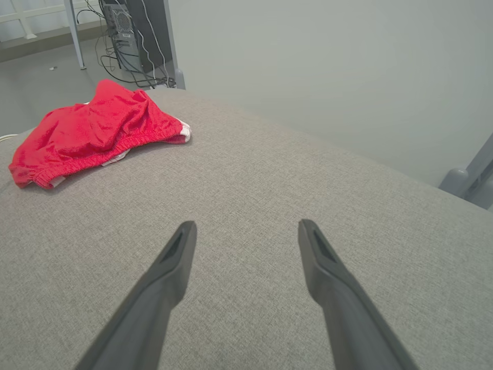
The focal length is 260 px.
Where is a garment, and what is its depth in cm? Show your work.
Location: (96, 131)
Edge pixels: (13, 155), (158, 107)
Size in pixels = sqrt((158 - 13)**2 + (155 - 107)**2) = 153 px
True size ~ 19.3 cm
Distance = focal length * true size / size in pixels = 260 * 19.3 / 153 = 32.8 cm
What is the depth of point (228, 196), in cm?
28.3
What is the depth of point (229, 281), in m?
0.209
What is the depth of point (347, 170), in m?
0.338
